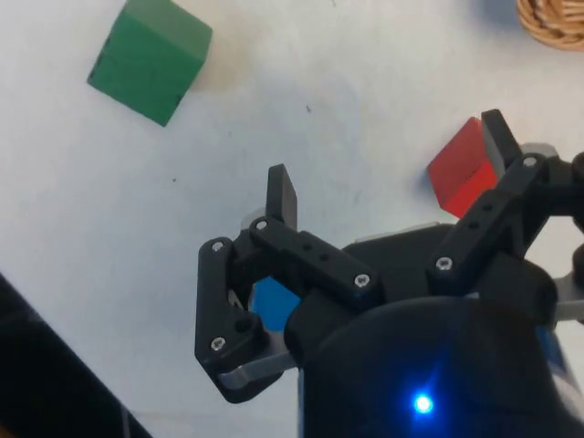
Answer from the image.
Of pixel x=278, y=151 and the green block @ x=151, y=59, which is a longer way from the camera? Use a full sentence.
From the camera's viewpoint, the farther of pixel x=278, y=151 and the green block @ x=151, y=59 is pixel x=278, y=151.
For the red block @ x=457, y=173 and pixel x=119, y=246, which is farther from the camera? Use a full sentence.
In this photo, of the red block @ x=457, y=173 and pixel x=119, y=246, the more distant one is pixel x=119, y=246.
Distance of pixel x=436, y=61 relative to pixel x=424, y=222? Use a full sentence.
A straight line from pixel x=424, y=222 to pixel x=436, y=61 would be 0.131 meters long.
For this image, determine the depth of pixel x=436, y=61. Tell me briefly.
Pixel x=436, y=61 appears at a camera distance of 0.354 meters.
